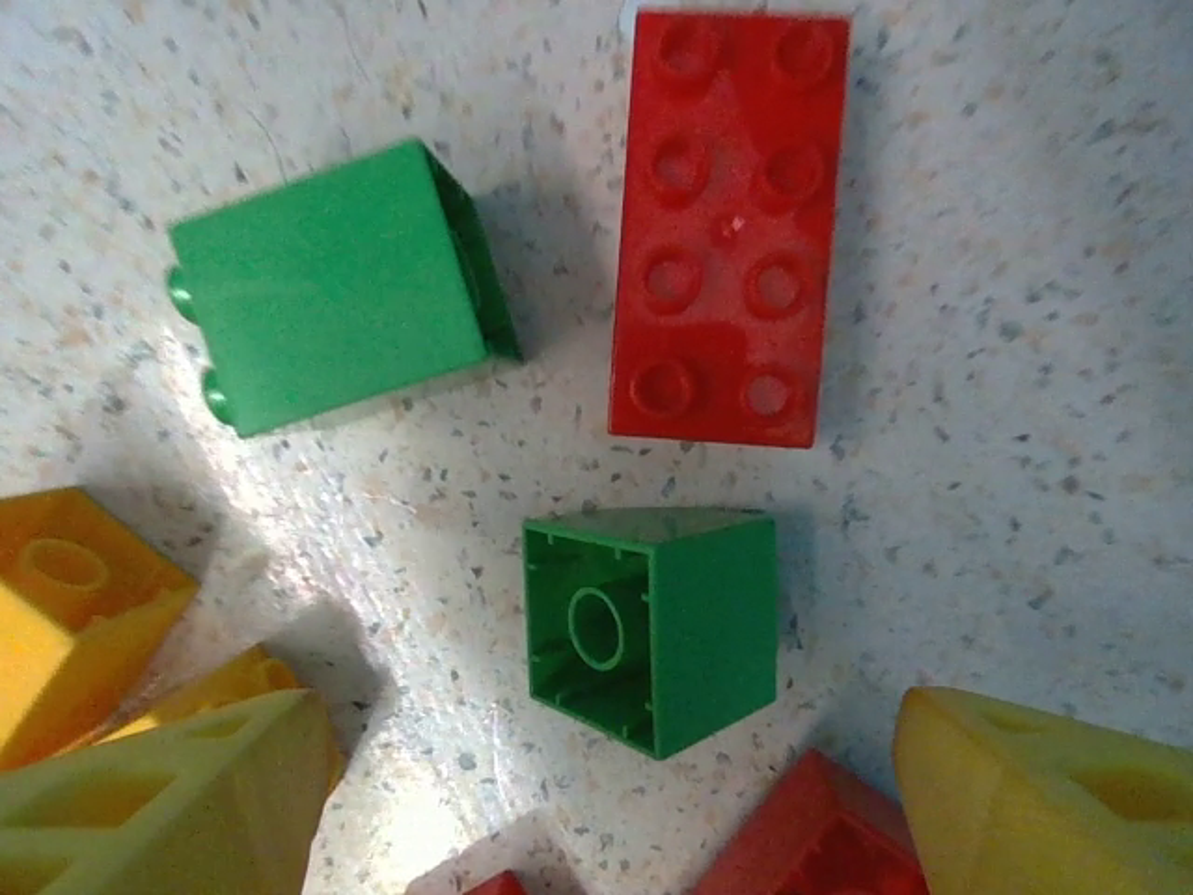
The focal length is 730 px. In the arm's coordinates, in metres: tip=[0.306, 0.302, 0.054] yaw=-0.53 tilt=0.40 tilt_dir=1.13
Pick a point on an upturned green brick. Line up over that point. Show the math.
Upturned green brick: at (653, 625)
Spot straight below the gripper: (614, 670)
Gap right in the image ≈ 0.006 m
Gap up in the image ≈ 0.010 m
Image right, in the arm's axes = (cos(yaw), sin(yaw)) = (cos(-0.53), sin(-0.53)) = (0.863, -0.506)
Image up, in the arm's axes = (-sin(yaw), cos(yaw)) = (0.506, 0.863)
Move = gap right × image right + gap up × image up = 0.006 × (0.863, -0.506) + 0.010 × (0.506, 0.863) = (0.010, 0.006) m
New position = tip + move = (0.306, 0.302) + (0.010, 0.006) = (0.316, 0.308) m
Length of the move = √(0.010² + 0.006²) = 0.012 m
Lined up before moving (within 0.02 m)? 0.012 < 0.02, so yes
